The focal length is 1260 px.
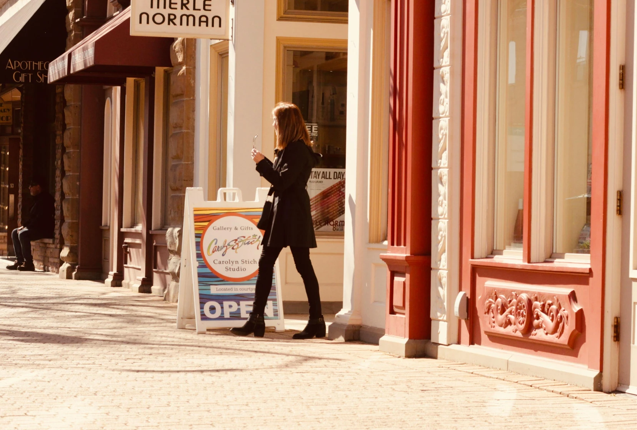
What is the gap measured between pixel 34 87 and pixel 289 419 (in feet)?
57.4

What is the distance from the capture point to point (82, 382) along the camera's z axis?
302 inches

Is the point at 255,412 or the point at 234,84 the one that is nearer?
the point at 255,412

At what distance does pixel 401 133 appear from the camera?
9.68m

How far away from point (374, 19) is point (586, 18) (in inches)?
105

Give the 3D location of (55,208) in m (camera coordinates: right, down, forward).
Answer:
(-4.34, -0.10, 20.94)

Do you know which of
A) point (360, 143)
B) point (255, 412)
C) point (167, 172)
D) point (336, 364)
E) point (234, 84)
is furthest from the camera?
point (167, 172)

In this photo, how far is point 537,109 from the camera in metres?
8.36

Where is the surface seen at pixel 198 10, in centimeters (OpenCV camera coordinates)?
(-116, -197, 1222)

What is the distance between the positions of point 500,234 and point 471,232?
22 centimetres

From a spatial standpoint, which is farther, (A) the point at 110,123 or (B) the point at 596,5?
(A) the point at 110,123

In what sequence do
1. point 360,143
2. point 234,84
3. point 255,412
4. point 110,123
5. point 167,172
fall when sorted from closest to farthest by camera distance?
point 255,412, point 360,143, point 234,84, point 167,172, point 110,123

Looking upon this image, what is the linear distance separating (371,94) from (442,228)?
1.63 m

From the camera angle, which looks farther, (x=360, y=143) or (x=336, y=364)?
(x=360, y=143)

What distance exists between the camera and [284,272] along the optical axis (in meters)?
12.5

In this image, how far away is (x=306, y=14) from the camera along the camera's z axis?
1253 cm

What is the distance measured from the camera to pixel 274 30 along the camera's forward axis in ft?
40.8

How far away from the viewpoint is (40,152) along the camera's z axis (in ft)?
74.8

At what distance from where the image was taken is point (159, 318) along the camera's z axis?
40.2ft

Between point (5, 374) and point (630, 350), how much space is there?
12.7 feet

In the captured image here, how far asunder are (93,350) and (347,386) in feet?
8.48

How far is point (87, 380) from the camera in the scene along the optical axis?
777cm

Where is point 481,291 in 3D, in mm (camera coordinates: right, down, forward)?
(1148, 541, 8895)
